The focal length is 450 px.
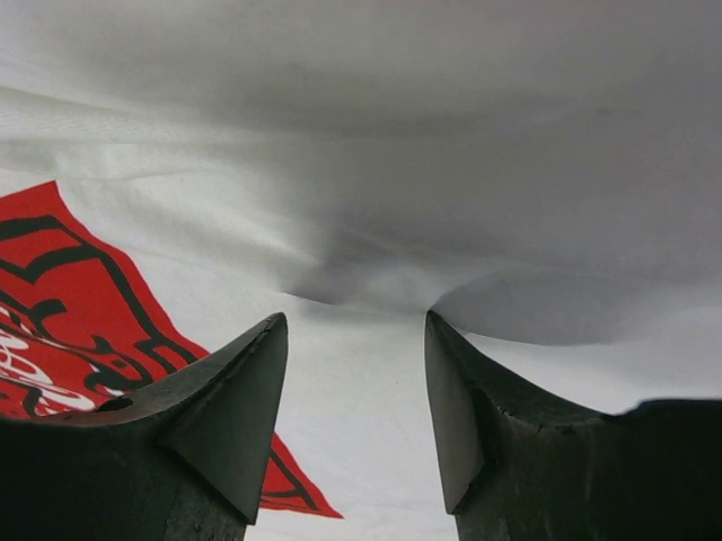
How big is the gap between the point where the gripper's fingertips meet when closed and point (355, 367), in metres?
0.035

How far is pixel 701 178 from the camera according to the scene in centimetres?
9.8

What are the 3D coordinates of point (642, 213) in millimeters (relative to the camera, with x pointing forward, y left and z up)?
(107, -66, 13)

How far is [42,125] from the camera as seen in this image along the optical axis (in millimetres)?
138

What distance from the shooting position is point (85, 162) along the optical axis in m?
0.144

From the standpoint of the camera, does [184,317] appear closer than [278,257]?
No

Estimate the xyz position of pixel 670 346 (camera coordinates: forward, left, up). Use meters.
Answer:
(0.130, -0.089, -0.023)

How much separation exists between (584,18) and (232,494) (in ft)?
0.390

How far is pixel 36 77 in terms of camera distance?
127 mm

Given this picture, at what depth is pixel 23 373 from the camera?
0.262 meters

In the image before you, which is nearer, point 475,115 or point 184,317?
point 475,115

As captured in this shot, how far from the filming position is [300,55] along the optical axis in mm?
104

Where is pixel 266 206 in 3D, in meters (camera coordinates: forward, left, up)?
(0.136, 0.032, 0.019)

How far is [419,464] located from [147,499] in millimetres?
174

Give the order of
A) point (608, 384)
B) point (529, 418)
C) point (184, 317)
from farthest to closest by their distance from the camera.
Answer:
point (184, 317) > point (608, 384) > point (529, 418)

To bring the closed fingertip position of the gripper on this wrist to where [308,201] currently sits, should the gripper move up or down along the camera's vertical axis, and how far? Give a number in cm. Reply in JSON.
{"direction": "up", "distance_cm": 3.8}

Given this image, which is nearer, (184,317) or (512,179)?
(512,179)

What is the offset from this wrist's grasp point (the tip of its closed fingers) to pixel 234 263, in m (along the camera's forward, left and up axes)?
(0.007, 0.043, 0.020)

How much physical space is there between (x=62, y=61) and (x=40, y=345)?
174 mm

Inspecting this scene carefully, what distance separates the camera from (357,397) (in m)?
0.190

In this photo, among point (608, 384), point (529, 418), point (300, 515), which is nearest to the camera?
point (529, 418)

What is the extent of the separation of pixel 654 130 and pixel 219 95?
0.105 meters

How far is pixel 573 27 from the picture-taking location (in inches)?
3.42

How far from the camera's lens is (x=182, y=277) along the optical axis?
169 mm

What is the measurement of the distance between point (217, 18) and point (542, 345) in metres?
0.130

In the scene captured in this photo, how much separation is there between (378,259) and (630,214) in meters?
0.069

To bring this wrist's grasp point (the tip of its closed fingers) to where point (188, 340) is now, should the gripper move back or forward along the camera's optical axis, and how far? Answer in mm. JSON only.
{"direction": "forward", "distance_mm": 46}
